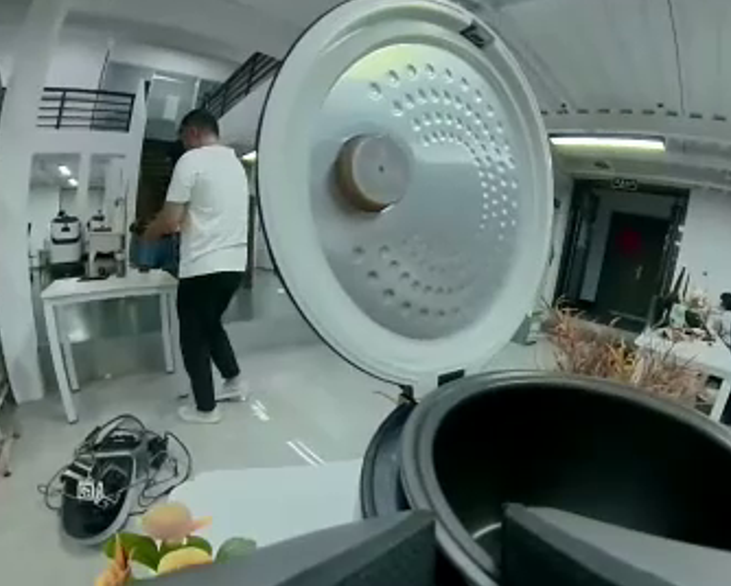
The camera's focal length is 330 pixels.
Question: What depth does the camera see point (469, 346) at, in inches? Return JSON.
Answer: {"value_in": 9.8}

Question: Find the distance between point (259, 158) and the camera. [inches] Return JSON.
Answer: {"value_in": 5.6}

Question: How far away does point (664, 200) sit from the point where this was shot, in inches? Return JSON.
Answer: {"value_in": 134.8}

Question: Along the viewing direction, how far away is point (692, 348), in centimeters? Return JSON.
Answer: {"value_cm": 127.4}

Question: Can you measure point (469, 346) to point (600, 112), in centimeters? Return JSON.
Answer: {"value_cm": 396.2}

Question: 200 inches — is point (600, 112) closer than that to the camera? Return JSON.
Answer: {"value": true}

